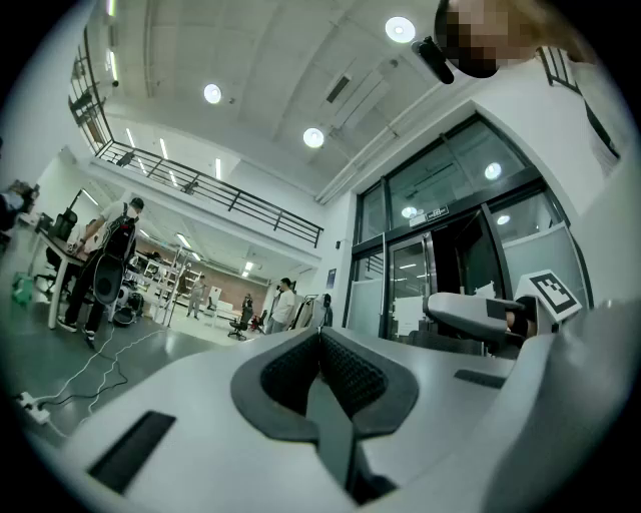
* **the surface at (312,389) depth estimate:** 1.767 metres.
